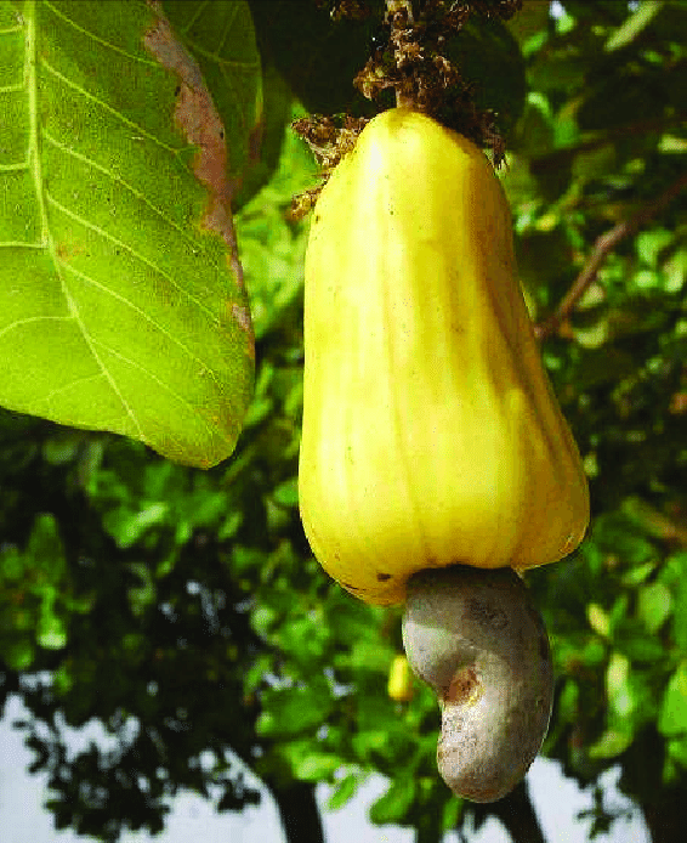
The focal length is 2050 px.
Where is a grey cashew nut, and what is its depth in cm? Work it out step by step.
Location: (481, 674)
Edges: (461, 565), (500, 796)
Span in the image = √((500 − 461)² + (796 − 565)²) = 234 px
Actual span ≈ 3.5 cm
Depth = focal length × actual span / span in the image = 2050 × 3.5 / 234 = 30.7 cm
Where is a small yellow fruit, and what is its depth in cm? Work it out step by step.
Location: (426, 374)
Edges: (393, 108), (448, 564)
Span in the image = √((448 − 393)² + (564 − 108)²) = 459 px
Actual span ≈ 7.2 cm
Depth = focal length × actual span / span in the image = 2050 × 7.2 / 459 = 32.2 cm
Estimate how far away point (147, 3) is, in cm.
35.0
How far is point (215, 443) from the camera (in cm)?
35.6
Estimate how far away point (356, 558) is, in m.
0.316
